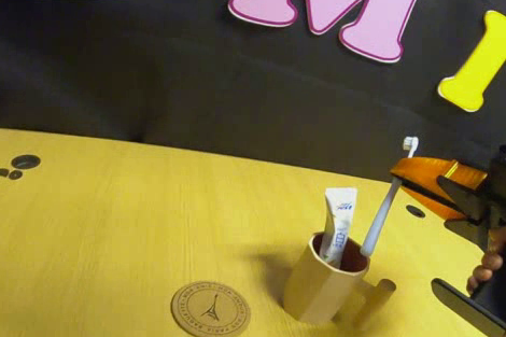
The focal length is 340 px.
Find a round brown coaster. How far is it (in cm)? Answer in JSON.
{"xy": [211, 310], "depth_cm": 38.7}
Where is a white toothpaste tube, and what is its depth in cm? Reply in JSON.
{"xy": [340, 197], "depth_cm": 36.3}
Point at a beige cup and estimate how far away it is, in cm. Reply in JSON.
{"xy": [321, 285], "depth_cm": 36.7}
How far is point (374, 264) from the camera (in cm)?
53.1
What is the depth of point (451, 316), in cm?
45.7
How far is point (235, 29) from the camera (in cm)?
51.6
